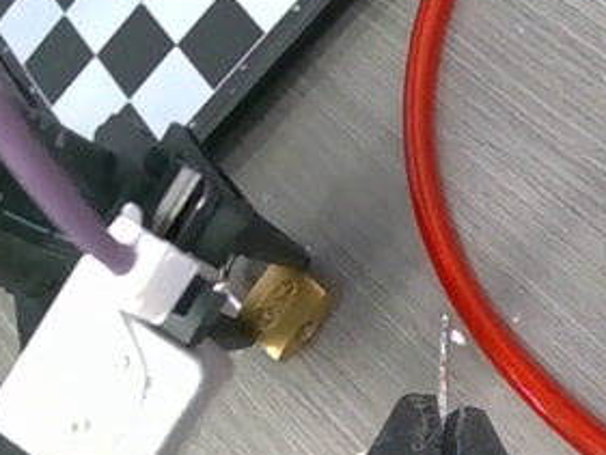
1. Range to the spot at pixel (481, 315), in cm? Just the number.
36.1
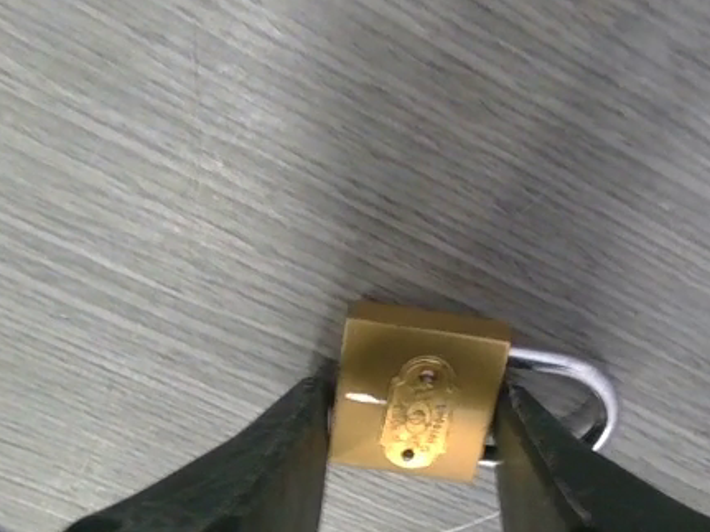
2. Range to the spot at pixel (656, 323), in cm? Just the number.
13.5
